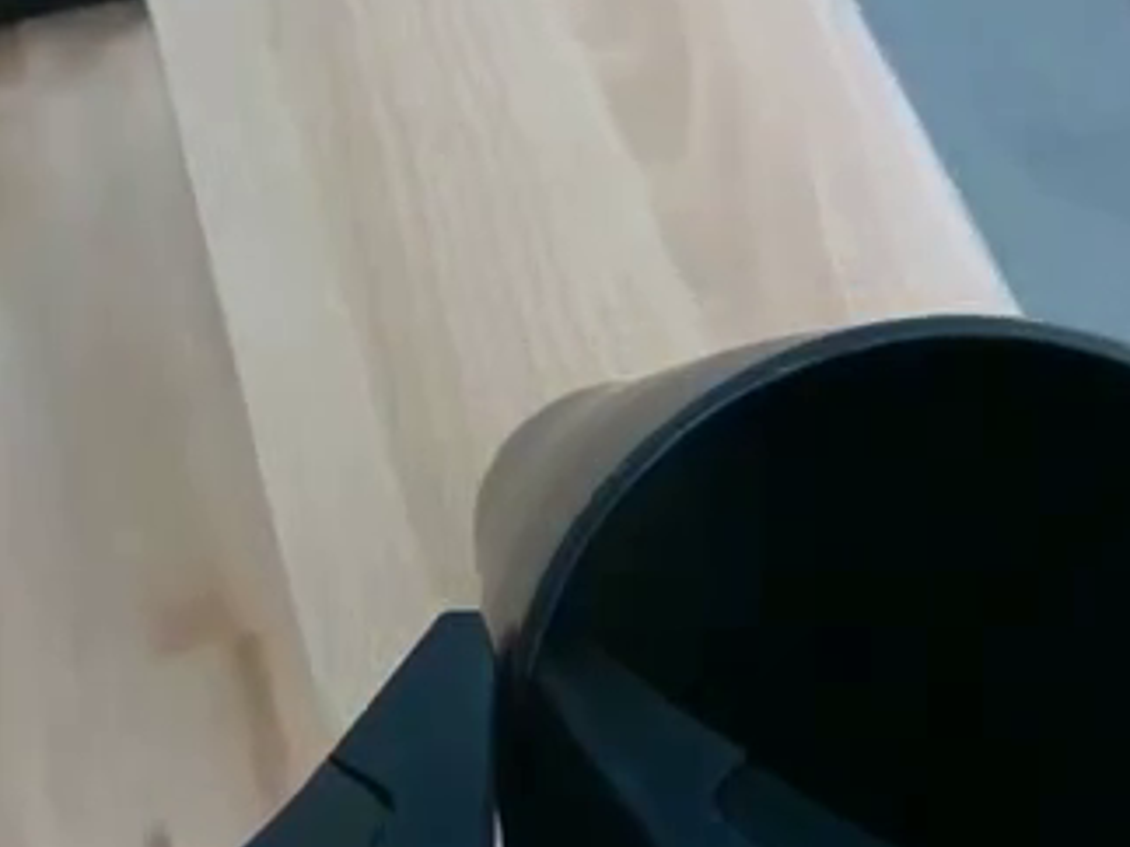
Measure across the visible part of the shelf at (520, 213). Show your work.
Actual size ≈ 19.1 cm
Edges: (219, 286), (913, 120)
Size in the image = √((913 − 219)² + (286 − 120)²) = 714 px
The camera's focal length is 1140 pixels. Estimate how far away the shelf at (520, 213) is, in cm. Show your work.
Depth = focal length × actual size ÷ size in the image = 1140 × 19.1 ÷ 714 = 30.5 cm
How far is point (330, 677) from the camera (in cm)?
25.7
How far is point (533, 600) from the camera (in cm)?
9.8
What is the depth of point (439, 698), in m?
0.085
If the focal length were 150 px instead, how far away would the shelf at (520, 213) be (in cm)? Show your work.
Depth = focal length × actual size ÷ size in the image = 150 × 19.1 ÷ 714 = 4.0 cm
